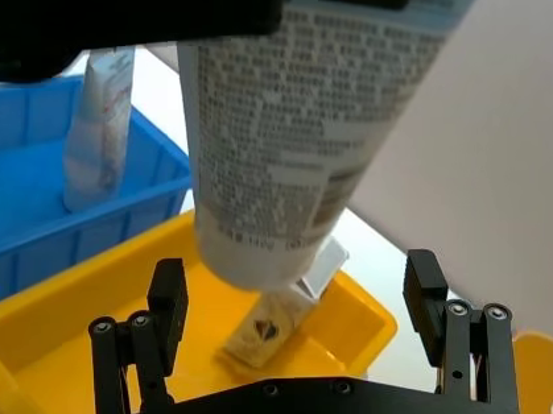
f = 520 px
Is it pixel x=551, y=265 or pixel x=120, y=261 that's farther from the camera? pixel x=551, y=265
In this picture, how far from the camera is pixel x=24, y=119 in inches? Number only. 18.6
How far back from the lens is pixel x=504, y=173 in inches? Number only. 19.8
What's the depth to pixel x=89, y=376 in inches? Number only. 14.1
Of pixel x=172, y=37 and pixel x=525, y=145, is the latter farther from the camera? (Y/N) Y
How far from pixel x=172, y=37 is pixel x=120, y=261 in inches? Number only. 11.4
How far does pixel x=525, y=145 sit from pixel x=551, y=265 in inches? Number only. 4.8
